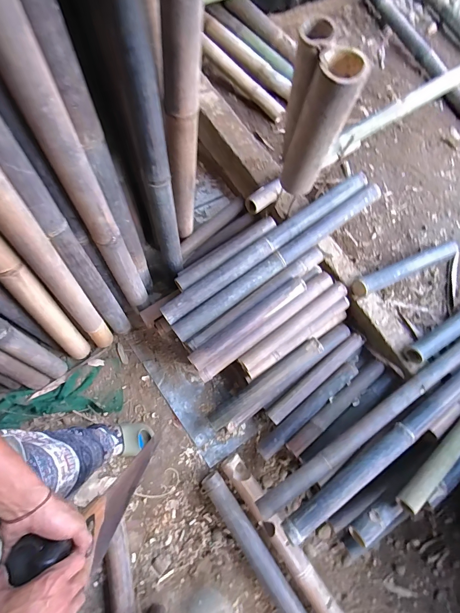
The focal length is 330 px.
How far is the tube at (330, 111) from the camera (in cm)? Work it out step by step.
Edges: (350, 48), (298, 196)
Actual span ≈ 42.1 cm
Apparent span = sqrt((350 - 298)^2 + (196 - 48)^2) = 157 px
Distance from the camera = focal length * actual span / apparent span = 330 * 42.1 / 157 = 88.5 cm
